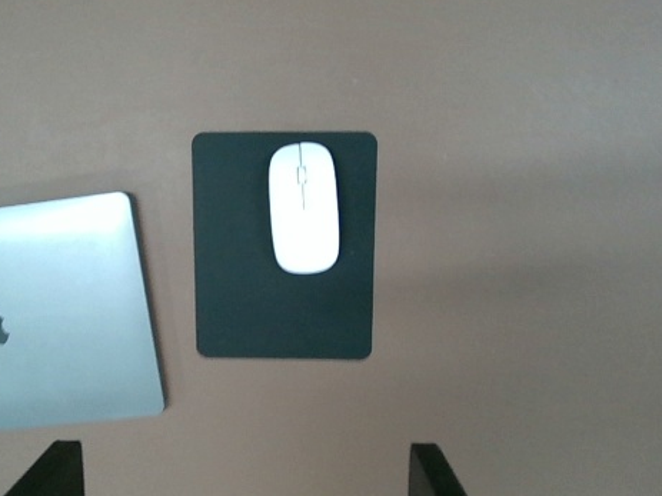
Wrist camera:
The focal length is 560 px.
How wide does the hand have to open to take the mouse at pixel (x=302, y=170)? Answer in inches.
about 2.3in
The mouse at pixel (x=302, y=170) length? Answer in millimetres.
about 115mm
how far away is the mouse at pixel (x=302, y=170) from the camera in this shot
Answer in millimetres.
about 475mm
